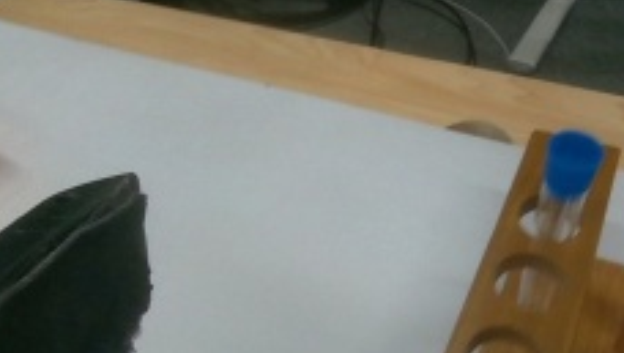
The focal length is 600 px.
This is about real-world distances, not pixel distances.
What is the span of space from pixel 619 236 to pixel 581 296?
135 mm

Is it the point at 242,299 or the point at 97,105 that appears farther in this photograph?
the point at 97,105

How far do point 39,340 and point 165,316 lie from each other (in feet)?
0.820

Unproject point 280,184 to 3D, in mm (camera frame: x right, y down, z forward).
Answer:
(-18, 5, 361)

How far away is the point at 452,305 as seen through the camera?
0.282m

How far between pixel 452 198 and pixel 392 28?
4.640 ft

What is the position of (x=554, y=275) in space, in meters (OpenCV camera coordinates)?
(0.080, 0.033, 0.190)

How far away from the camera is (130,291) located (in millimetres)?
82

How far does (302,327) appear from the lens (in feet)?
0.947

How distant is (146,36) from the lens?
0.558m

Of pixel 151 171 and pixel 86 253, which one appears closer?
pixel 86 253

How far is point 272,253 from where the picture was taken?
0.324 meters

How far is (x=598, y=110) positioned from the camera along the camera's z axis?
39.4 centimetres

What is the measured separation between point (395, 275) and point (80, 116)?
27.0cm

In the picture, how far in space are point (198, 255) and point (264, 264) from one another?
3.8 cm

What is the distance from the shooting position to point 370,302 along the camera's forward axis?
292mm

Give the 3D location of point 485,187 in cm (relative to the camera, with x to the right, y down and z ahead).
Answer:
(10.0, 0.6, 33.3)

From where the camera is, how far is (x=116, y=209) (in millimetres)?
80

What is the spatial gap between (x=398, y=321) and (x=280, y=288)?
0.063m

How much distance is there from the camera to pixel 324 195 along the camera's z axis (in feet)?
1.145

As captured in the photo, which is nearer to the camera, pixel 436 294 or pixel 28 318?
pixel 28 318

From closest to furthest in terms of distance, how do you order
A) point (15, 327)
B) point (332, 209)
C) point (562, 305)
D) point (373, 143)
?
1. point (15, 327)
2. point (562, 305)
3. point (332, 209)
4. point (373, 143)

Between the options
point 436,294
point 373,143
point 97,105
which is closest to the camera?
point 436,294
